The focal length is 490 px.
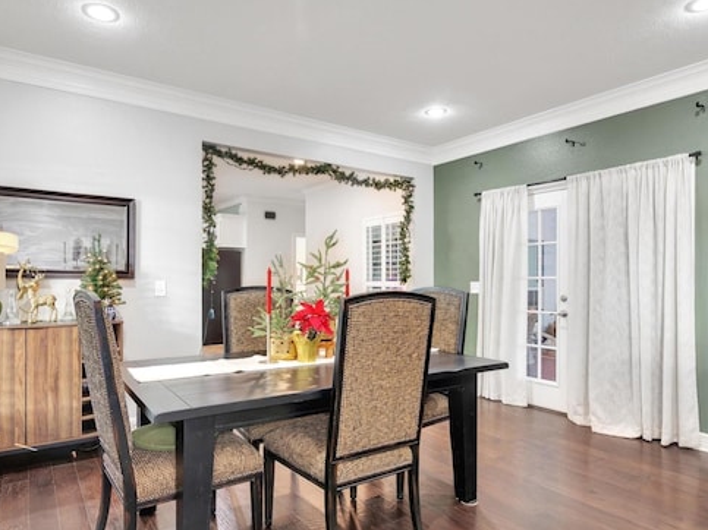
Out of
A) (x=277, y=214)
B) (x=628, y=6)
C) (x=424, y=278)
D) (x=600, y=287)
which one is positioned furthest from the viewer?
(x=277, y=214)

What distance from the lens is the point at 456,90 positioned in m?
3.90

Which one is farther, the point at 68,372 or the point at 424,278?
the point at 424,278

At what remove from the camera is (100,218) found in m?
3.51

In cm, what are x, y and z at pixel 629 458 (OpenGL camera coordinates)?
(184, -130, -330)

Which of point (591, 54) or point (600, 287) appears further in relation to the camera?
point (600, 287)

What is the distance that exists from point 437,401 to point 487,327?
232 centimetres

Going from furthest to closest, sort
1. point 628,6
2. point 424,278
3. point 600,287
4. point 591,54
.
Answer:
point 424,278, point 600,287, point 591,54, point 628,6

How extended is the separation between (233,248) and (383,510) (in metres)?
6.57

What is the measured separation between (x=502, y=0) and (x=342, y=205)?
4.67 m

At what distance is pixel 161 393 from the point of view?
1.83m

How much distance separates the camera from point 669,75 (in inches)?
144

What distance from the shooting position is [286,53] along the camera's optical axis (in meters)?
3.24

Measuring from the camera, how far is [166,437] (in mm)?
2060

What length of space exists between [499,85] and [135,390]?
3325 millimetres

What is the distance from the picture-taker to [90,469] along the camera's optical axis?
296 centimetres

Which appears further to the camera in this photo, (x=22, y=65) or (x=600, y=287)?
(x=600, y=287)

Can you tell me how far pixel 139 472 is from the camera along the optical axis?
1.73 meters

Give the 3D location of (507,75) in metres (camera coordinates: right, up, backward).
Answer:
(1.11, 1.37, -3.64)

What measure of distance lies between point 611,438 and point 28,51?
4938mm

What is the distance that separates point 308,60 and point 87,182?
180 cm

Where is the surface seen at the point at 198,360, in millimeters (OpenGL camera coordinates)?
(-821, -508, -2529)

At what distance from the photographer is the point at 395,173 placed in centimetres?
536
